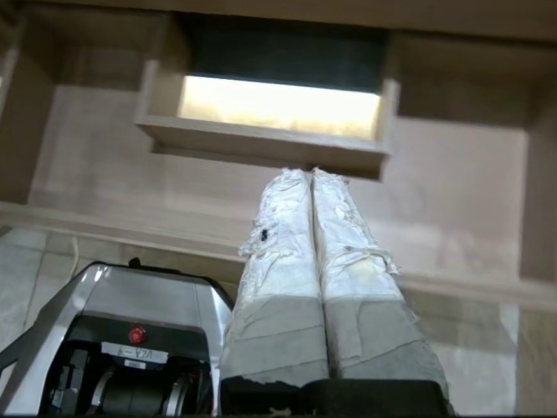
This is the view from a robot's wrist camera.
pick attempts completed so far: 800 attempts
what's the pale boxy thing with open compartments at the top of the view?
it looks like a wooden shelf or cabinet unit.
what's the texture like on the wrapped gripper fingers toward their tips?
wrinkled and ragged
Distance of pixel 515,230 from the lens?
Estimated at 713 mm.
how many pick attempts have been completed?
800 pick attempts have been completed so far.
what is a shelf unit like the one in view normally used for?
storing or displaying things
